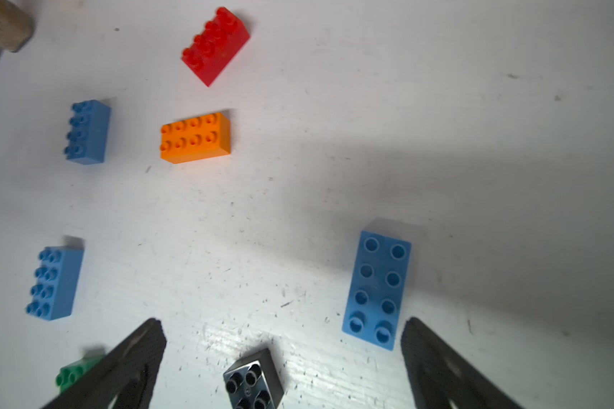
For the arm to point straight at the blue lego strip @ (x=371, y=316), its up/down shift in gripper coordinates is 4.7 cm down.
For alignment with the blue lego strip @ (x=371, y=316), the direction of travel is right.
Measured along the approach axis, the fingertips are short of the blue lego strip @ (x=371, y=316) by 4.3 cm.
